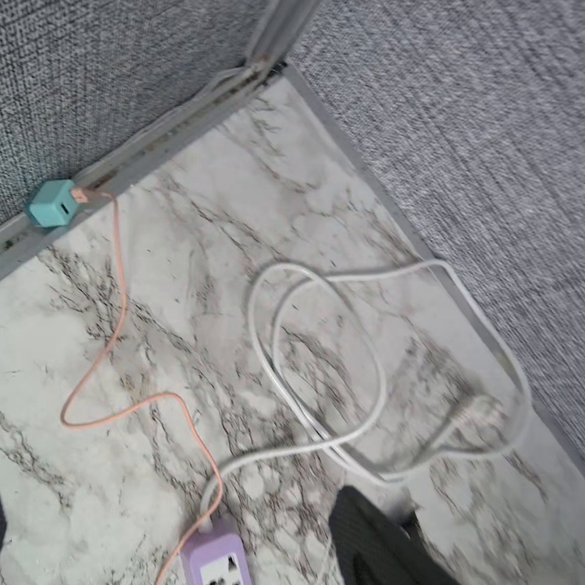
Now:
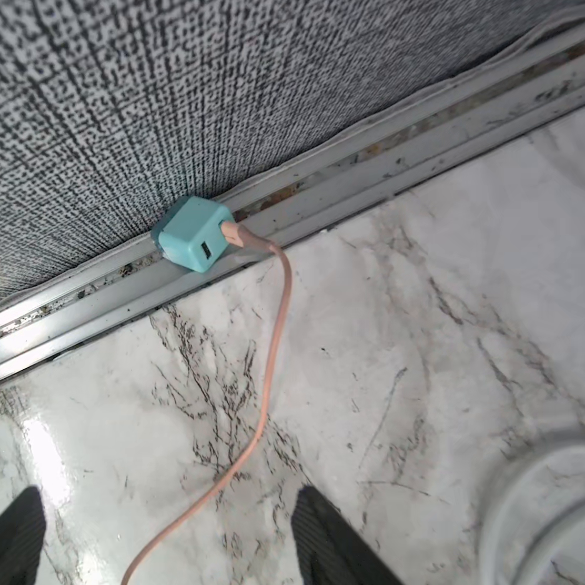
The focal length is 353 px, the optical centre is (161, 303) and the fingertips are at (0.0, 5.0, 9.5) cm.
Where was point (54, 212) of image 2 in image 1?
out of view
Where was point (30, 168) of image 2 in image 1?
out of view
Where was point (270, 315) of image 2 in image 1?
[113, 236]
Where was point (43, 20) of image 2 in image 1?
out of view
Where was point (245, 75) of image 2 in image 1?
[65, 94]
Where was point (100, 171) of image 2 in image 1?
out of view
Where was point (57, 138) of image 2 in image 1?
out of view
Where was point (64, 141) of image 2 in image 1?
out of view
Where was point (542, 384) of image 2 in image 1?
[254, 243]
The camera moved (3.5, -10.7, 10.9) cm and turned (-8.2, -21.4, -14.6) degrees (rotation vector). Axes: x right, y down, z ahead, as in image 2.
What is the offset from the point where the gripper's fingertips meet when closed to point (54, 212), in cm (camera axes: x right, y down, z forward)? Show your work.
Match in image 1: out of view, so can't triangulate
Estimated depth ≈ 18.3 cm
Right of the camera ≈ -5.5 cm
Down from the camera ≈ -4.5 cm
From the fingertips = (right, down, depth) - fingertips = (-5.5, -4.5, 18.3) - (0.0, 5.0, 9.5) = (-5.5, -9.5, 8.8) cm
Between the fingers? no
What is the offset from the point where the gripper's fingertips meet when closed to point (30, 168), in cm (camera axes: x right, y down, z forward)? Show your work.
Match in image 1: out of view, so can't triangulate
Estimated depth ≈ 14.3 cm
Right of the camera ≈ -5.3 cm
Down from the camera ≈ -5.2 cm
From the fingertips = (right, down, depth) - fingertips = (-5.3, -5.2, 14.3) - (0.0, 5.0, 9.5) = (-5.3, -10.2, 4.8) cm
Between the fingers? no
